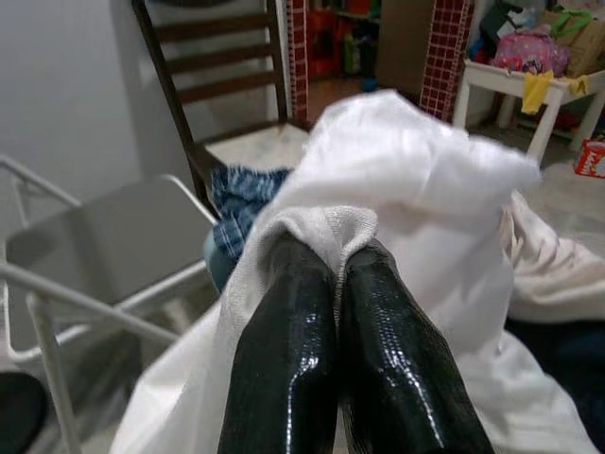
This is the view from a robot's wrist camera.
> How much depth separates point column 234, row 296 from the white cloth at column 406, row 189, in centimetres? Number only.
9.9
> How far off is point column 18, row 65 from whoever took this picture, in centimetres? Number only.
88.1
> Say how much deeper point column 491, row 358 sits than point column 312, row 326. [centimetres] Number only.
19.0
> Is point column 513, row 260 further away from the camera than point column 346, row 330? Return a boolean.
true
